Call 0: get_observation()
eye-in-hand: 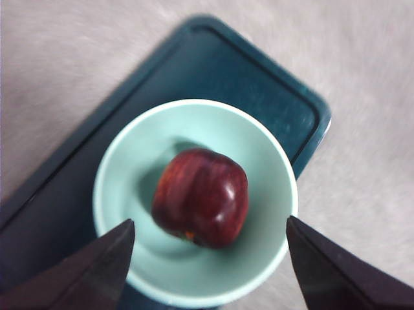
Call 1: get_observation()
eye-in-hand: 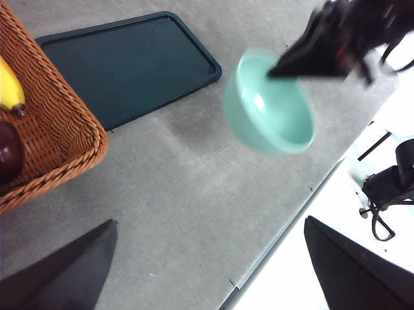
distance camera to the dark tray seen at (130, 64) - 45.5 cm.
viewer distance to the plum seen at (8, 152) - 27.3 cm.
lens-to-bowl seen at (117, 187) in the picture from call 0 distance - 19.3 cm.
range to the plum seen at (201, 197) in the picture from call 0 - 18.6 cm.
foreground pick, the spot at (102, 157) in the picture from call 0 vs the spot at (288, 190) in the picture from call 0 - The spot at (288, 190) in the picture from call 0.
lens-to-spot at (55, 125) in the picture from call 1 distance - 33.6 cm.
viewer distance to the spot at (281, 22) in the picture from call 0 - 29.9 cm.
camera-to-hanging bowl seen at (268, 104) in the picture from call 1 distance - 40.7 cm.
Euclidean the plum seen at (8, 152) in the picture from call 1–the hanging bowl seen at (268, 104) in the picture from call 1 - 30.7 cm.
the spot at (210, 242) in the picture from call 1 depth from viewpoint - 37.8 cm.
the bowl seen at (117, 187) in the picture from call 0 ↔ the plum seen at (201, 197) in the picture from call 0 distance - 5.6 cm.
